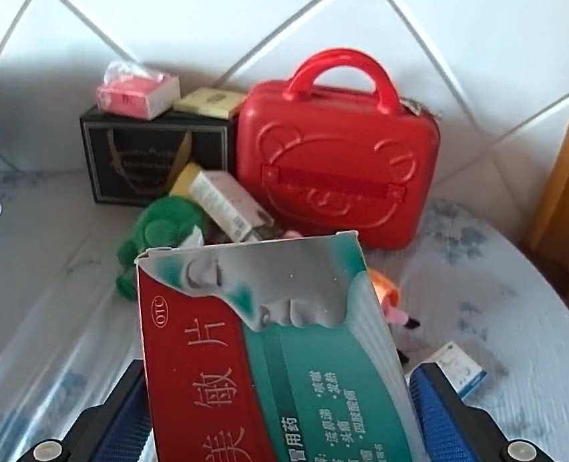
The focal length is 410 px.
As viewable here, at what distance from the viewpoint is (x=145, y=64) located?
0.708 m

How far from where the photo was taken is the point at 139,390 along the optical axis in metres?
0.100

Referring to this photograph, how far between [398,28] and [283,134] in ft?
1.010

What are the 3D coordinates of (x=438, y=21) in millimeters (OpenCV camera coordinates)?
(269, -375, 623)

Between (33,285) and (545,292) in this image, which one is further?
(545,292)

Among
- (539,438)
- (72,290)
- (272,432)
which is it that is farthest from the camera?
(72,290)

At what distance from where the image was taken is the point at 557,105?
67.9 cm

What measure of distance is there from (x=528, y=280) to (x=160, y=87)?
0.705m

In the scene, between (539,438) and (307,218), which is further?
(307,218)

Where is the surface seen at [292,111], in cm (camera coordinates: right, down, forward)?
(1.0, -16.6, 55.5)

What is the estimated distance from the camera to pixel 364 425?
97 millimetres

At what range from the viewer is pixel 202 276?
11.8 centimetres

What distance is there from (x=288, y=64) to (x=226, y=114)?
16.7cm

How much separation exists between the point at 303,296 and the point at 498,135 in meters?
0.784

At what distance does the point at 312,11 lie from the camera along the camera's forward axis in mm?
639

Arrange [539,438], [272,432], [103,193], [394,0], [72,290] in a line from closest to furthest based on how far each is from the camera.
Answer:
[272,432], [539,438], [72,290], [394,0], [103,193]

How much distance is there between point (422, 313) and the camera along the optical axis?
0.567 m

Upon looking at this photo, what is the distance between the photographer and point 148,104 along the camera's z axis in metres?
0.595

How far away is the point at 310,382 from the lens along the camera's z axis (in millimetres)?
103

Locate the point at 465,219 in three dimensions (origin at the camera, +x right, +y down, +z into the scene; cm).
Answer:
(36.4, -2.6, 77.6)

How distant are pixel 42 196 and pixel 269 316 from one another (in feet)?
2.696

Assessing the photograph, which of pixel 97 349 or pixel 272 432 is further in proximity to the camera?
pixel 97 349
